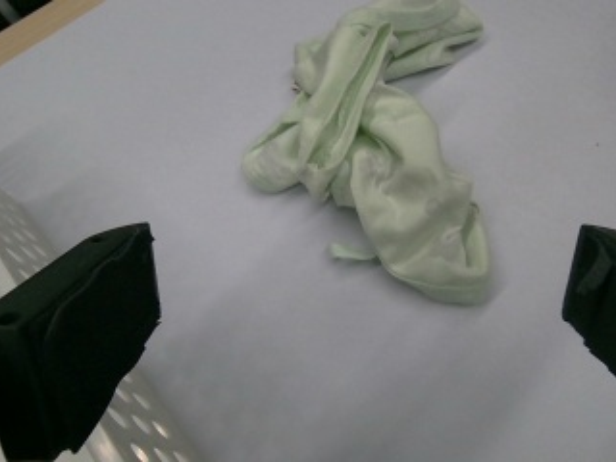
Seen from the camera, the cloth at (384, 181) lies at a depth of 19.2 centimetres.
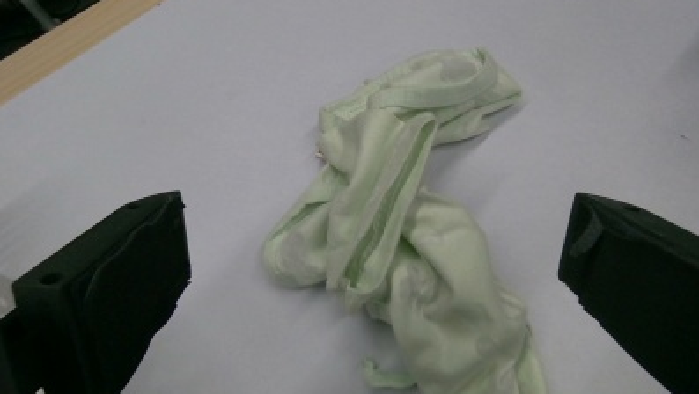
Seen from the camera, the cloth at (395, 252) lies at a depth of 16.6 centimetres.
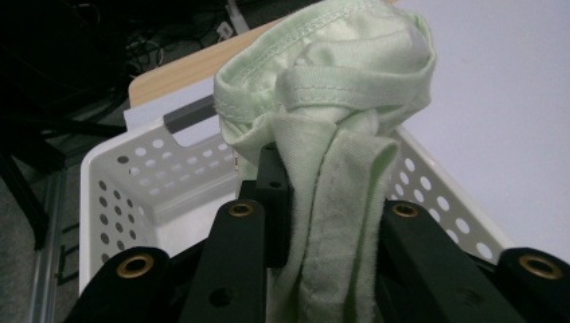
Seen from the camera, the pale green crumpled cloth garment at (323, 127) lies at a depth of 8.4 centimetres.
